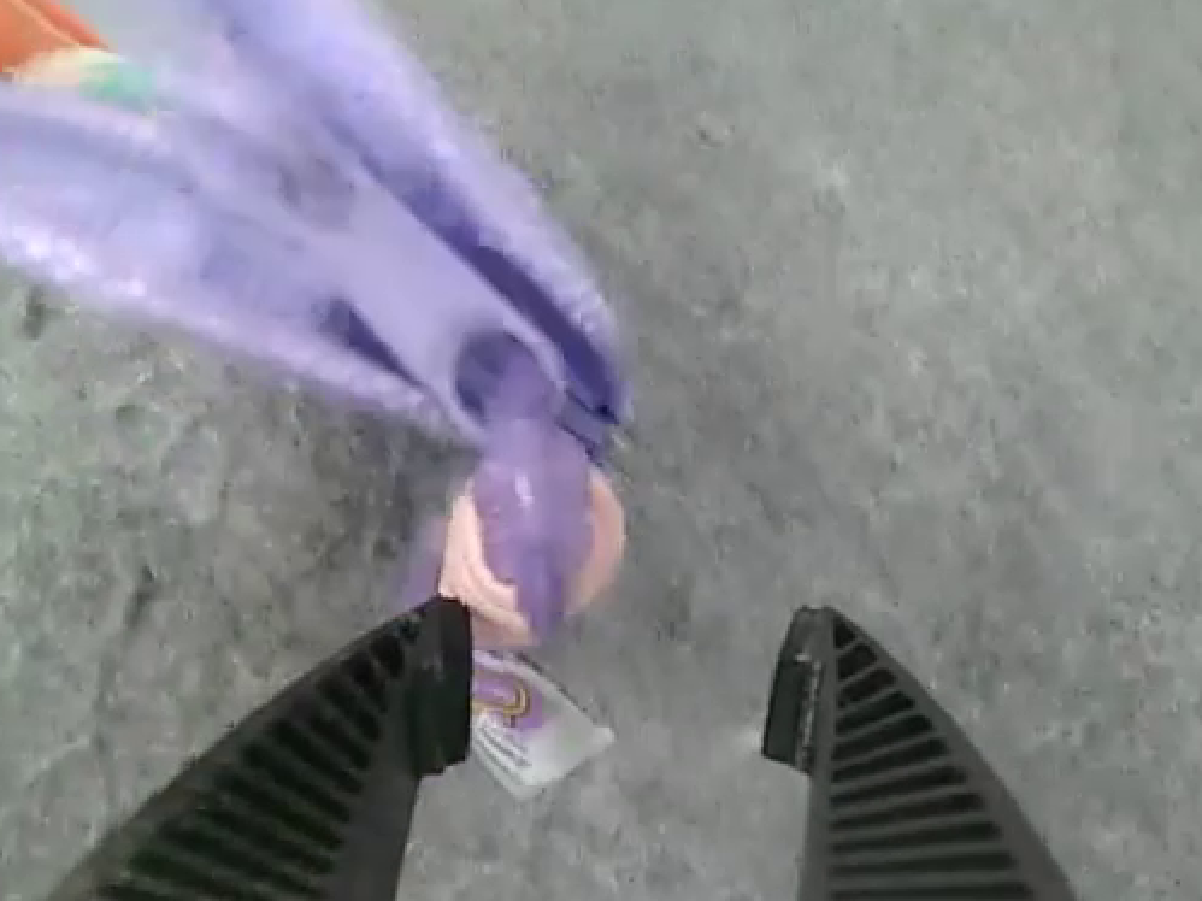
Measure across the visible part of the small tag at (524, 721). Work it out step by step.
True span: about 2.5 cm
Endpoints: (486, 767), (557, 684)
Span in pixels = sqrt((557 - 486)^2 + (767 - 684)^2) = 109 px
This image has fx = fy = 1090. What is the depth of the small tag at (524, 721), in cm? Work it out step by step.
Depth = focal length * true span / span in pixels = 1090 * 2.5 / 109 = 25.0 cm
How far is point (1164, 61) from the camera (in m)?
0.334
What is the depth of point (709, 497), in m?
0.284
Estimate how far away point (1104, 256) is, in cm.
31.5
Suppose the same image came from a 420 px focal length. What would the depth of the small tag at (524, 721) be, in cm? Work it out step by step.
Depth = focal length * true span / span in pixels = 420 * 2.5 / 109 = 9.6 cm
